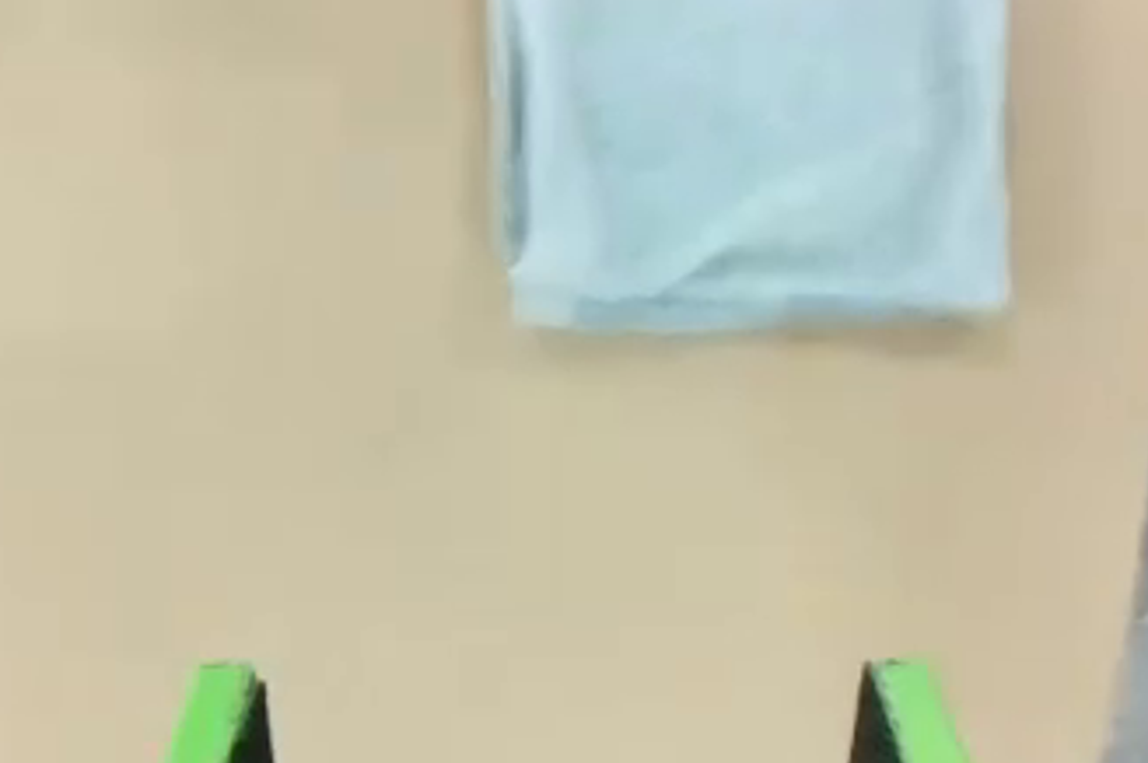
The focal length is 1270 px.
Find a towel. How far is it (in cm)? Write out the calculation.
Pixel: (743, 26)
Opposite edges: (494, 85), (1002, 66)
Size in the image = √((1002 − 494)² + (85 − 66)²) = 508 px
True size ≈ 17.3 cm
Distance = focal length × true size / size in the image = 1270 × 17.3 / 508 = 43.2 cm
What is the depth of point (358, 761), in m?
0.469
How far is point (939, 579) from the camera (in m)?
0.437
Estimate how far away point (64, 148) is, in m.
0.468
